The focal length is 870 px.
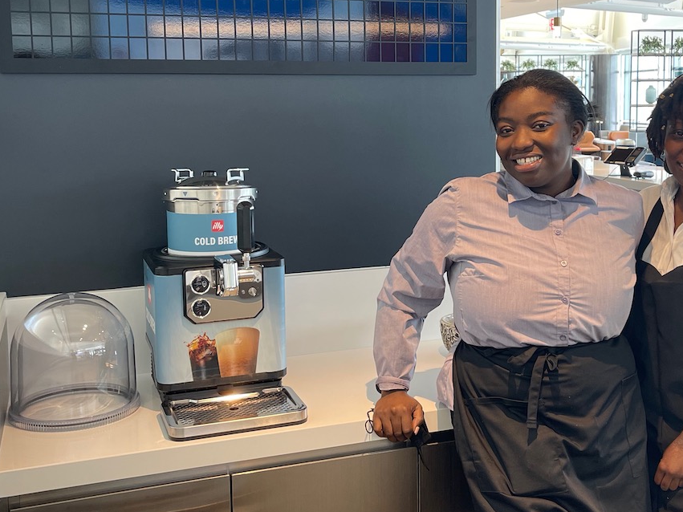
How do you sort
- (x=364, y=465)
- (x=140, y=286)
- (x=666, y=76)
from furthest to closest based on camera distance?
1. (x=666, y=76)
2. (x=140, y=286)
3. (x=364, y=465)

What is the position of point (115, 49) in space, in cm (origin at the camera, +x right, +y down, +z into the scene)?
(-58, -54, 226)

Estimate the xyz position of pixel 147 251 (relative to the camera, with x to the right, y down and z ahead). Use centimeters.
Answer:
(-50, -1, 230)

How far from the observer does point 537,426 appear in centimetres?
169

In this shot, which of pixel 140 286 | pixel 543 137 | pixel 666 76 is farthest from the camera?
pixel 666 76

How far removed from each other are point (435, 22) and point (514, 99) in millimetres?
914

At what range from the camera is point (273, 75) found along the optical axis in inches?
94.3

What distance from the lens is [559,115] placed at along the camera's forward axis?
1.68m

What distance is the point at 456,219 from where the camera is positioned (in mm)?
1763

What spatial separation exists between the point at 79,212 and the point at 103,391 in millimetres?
476

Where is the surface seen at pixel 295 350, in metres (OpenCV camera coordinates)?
(-0.13, 0.27, 2.53)

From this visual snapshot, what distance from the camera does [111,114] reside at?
230 centimetres

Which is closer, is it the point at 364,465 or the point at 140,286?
the point at 364,465

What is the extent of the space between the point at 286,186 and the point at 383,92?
39 centimetres

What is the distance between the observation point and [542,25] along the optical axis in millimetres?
17202

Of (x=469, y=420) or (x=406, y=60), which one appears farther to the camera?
(x=406, y=60)

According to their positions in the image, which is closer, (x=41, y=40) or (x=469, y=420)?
(x=469, y=420)

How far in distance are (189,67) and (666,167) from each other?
4.12 ft

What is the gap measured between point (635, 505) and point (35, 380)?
1396 millimetres

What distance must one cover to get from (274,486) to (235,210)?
2.07ft

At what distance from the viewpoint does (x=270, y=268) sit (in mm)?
2062

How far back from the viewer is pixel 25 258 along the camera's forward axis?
2.31m

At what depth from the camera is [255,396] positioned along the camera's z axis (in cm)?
207
